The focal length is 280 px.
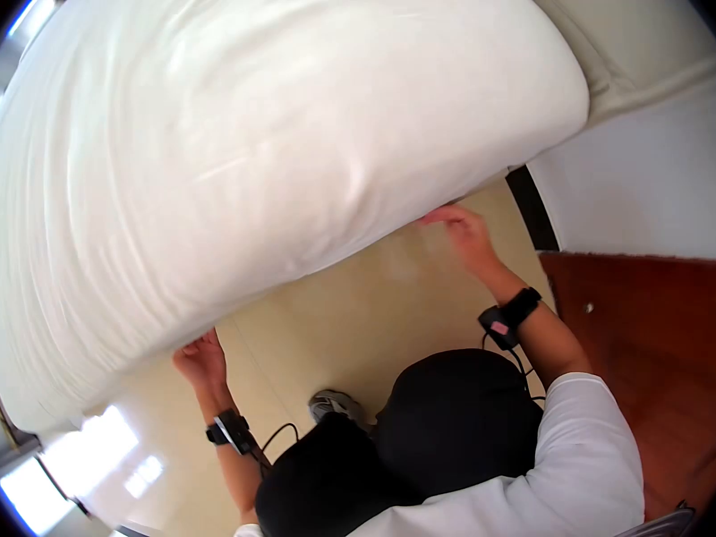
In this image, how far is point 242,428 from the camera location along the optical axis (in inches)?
12.22

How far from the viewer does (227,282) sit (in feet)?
0.492

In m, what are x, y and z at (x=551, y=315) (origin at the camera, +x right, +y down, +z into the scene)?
(0.275, 0.067, 0.315)

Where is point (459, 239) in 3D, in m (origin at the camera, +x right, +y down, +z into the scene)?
(0.147, -0.042, 0.378)

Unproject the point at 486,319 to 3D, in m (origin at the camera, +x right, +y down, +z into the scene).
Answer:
(0.186, 0.074, 0.363)

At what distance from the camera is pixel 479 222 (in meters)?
0.367

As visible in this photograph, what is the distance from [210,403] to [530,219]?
0.779 metres

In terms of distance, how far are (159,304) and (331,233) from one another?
0.119 meters

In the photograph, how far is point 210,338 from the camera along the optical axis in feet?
1.281

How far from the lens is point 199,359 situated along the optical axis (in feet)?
1.177

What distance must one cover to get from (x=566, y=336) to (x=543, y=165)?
15.13 inches

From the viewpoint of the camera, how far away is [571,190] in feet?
1.481

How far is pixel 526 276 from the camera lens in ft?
2.058

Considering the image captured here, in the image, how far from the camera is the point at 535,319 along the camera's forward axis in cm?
32.3

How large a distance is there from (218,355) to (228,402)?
7.7 centimetres

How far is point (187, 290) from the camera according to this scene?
0.458 feet
